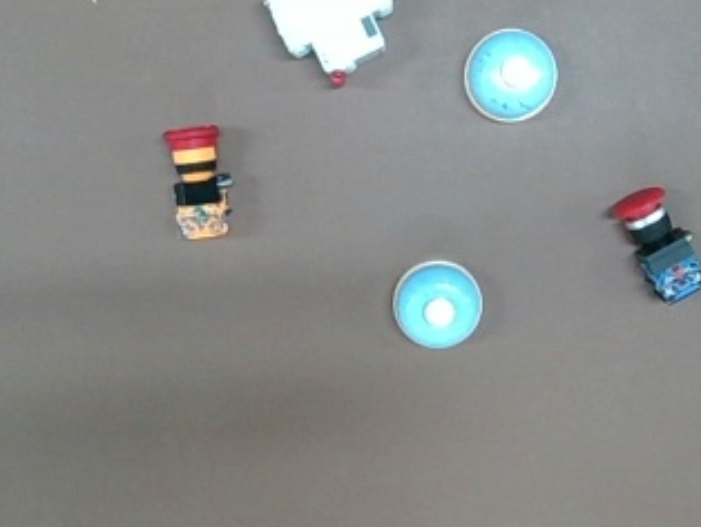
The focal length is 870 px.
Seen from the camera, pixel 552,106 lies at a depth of 60.7cm.
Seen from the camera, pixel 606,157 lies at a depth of 60.9cm.
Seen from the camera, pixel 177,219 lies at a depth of 60.7cm.
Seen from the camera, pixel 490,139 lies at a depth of 61.3cm.
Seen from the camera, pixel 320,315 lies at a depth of 63.7cm.
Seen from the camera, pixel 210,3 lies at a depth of 61.3cm.
